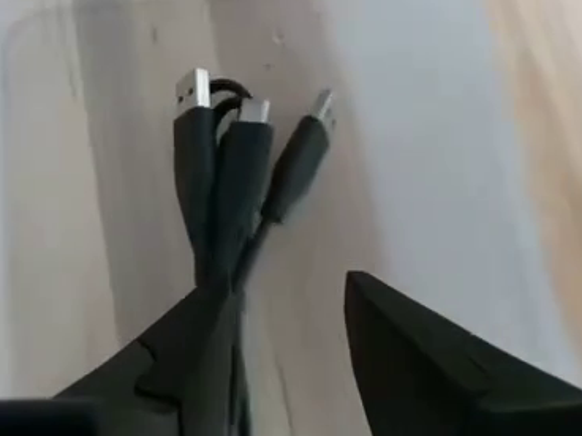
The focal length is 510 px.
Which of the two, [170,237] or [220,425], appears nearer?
[220,425]

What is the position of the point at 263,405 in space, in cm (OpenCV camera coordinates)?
(-0.8, 5.5, 15.1)

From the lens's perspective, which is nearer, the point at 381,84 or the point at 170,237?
the point at 170,237

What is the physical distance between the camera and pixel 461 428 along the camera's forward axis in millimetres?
63

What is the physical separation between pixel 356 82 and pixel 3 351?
138mm

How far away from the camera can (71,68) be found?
0.157m

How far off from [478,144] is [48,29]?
0.149 meters

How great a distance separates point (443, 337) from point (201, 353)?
0.115 ft

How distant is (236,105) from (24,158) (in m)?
0.067

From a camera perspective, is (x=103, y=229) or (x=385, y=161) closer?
(x=103, y=229)

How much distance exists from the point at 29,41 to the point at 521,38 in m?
0.171

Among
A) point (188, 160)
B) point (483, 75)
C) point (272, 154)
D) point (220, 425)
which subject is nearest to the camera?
point (220, 425)

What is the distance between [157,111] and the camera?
0.160m

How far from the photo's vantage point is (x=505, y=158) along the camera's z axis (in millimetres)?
182

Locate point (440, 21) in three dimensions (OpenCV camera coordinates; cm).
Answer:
(5.3, -7.1, 18.7)

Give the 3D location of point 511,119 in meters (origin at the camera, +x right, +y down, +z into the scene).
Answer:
(0.076, -0.035, 0.185)

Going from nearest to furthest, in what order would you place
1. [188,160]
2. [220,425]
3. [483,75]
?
[220,425], [188,160], [483,75]

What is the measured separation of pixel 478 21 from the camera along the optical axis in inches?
7.46

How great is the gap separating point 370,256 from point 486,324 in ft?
0.141

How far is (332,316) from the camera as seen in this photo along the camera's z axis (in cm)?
16.0

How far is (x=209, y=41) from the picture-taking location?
16.7cm

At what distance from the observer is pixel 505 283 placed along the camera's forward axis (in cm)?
17.4

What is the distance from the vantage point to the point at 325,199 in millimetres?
166
